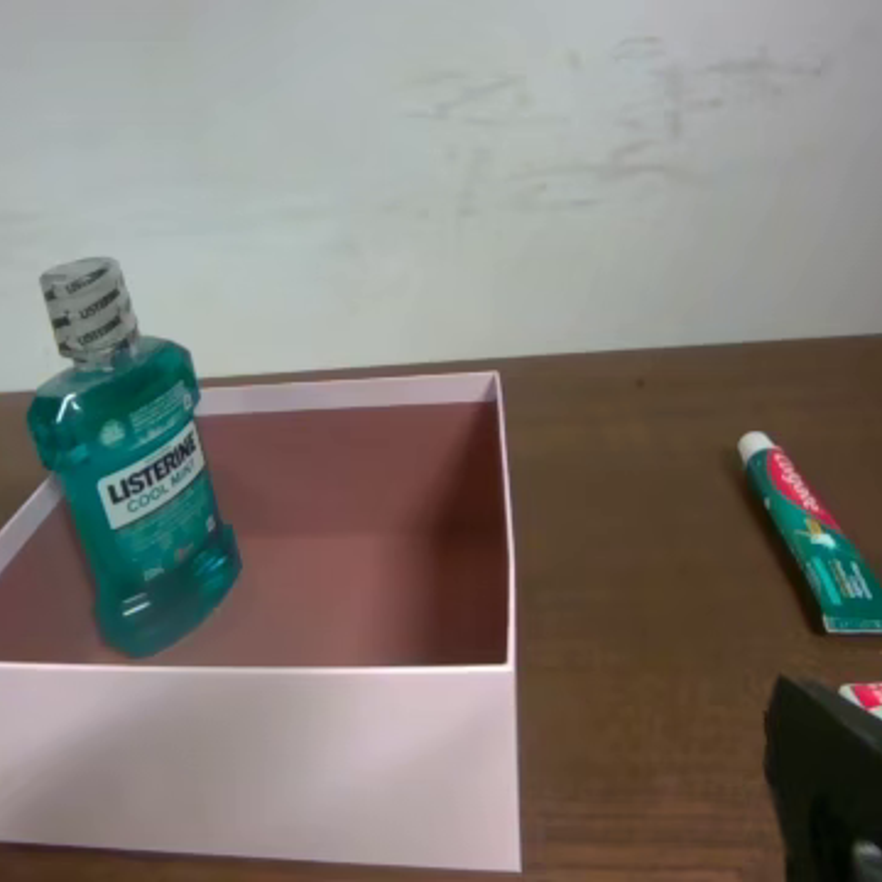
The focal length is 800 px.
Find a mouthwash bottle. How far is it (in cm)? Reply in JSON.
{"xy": [113, 427], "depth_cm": 31.8}
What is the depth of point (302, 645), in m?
0.366
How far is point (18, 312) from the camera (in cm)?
65.7
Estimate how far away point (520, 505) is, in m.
0.441
